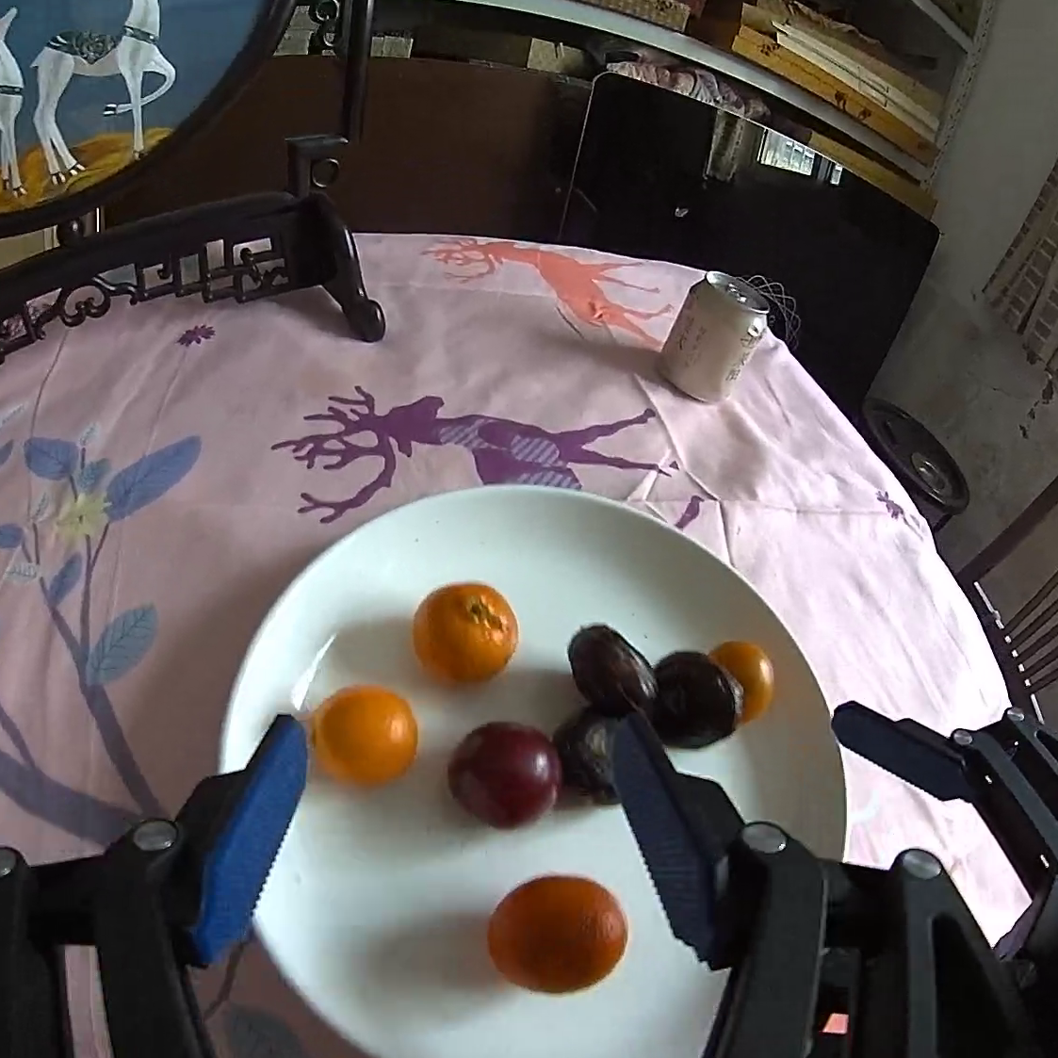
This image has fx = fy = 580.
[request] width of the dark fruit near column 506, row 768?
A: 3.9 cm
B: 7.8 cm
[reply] A
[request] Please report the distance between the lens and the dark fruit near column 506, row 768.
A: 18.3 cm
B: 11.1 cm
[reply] A
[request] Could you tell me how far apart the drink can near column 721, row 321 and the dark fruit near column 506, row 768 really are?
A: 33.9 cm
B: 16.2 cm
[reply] A
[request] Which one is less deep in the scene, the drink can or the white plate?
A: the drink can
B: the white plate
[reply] B
